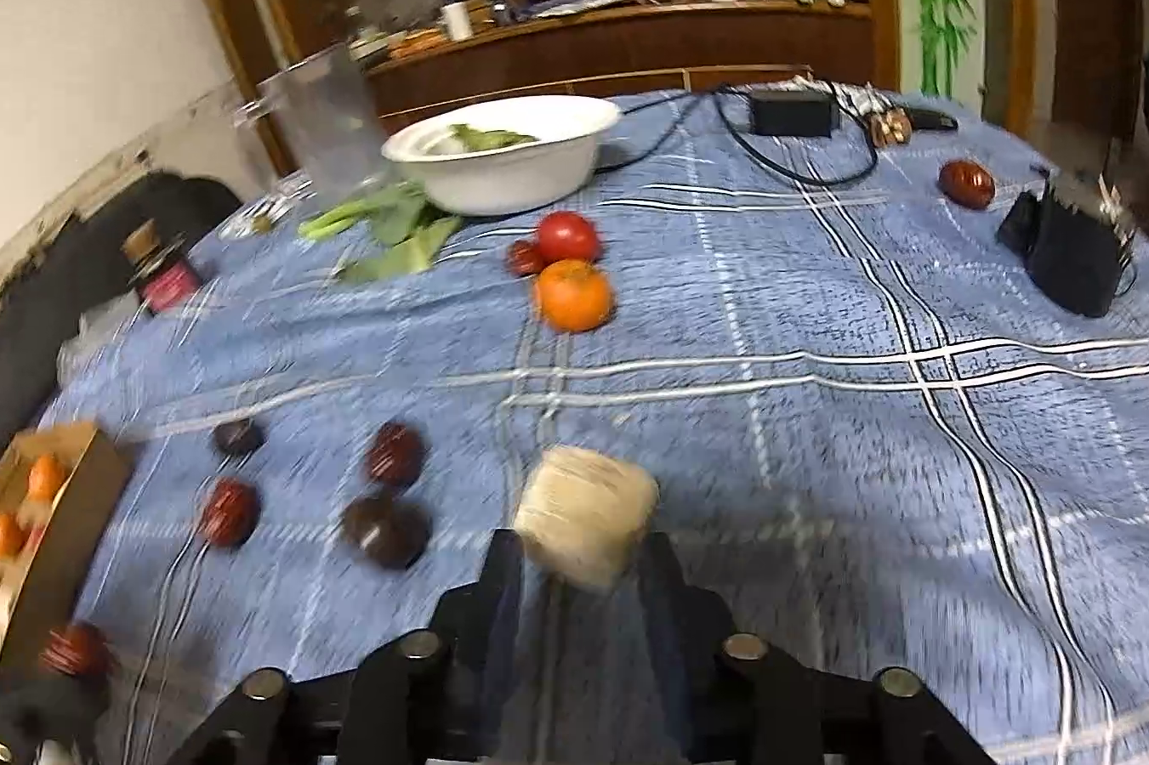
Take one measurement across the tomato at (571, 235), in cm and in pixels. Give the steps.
Real size ≈ 3.0 cm
Endpoints: (536, 238), (597, 234)
Apparent size = √((597 - 536)² + (238 - 234)²) = 61 px
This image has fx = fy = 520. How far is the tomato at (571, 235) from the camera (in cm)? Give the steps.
Depth = focal length × real size / apparent size = 520 × 3.0 / 61 = 25.6 cm
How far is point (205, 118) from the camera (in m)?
1.097
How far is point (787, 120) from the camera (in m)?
0.334
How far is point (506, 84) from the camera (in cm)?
79.5
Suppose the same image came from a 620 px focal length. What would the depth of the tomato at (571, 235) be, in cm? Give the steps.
Depth = focal length × real size / apparent size = 620 × 3.0 / 61 = 30.5 cm
